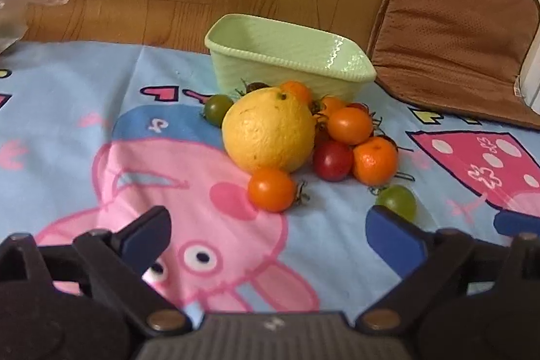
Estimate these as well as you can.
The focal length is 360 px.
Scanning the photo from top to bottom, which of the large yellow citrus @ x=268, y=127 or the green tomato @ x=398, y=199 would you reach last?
The green tomato.
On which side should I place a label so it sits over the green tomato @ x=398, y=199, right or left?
Right.
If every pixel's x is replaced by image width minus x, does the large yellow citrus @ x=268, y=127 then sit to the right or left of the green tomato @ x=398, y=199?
Right.
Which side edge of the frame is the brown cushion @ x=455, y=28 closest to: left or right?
Right.
